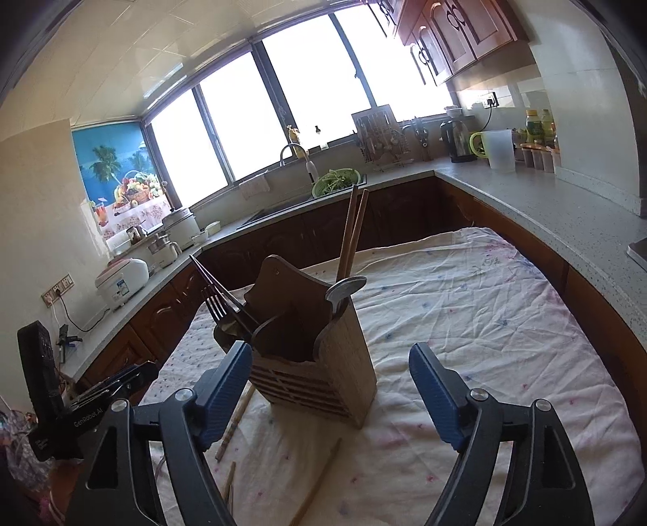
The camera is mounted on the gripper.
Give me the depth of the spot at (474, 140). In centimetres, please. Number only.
72.0

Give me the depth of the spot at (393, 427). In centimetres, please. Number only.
20.8

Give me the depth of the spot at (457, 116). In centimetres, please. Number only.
128.1

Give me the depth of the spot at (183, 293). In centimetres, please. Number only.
114.3

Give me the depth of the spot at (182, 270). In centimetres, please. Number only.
116.7

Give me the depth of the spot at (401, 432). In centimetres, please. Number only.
20.0

